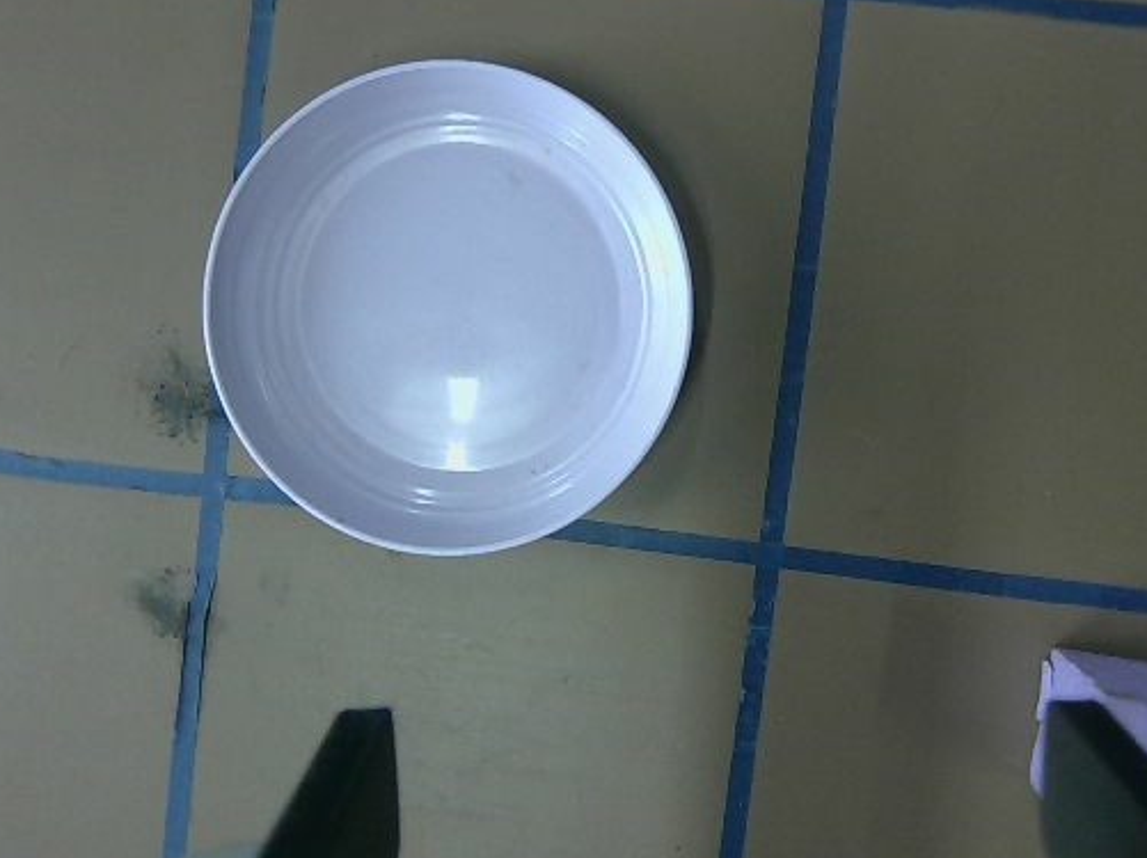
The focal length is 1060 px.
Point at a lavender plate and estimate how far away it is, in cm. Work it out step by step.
Position in the image: (452, 303)
Endpoints: (448, 60), (448, 554)
Apparent span = 554 - 60 = 494 px
Real span ~ 20.0 cm
Distance = focal length * real span / apparent span = 1060 * 20.0 / 494 = 42.9 cm
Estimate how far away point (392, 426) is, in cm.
45.2
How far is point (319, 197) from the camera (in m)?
0.445
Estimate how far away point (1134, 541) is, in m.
0.436
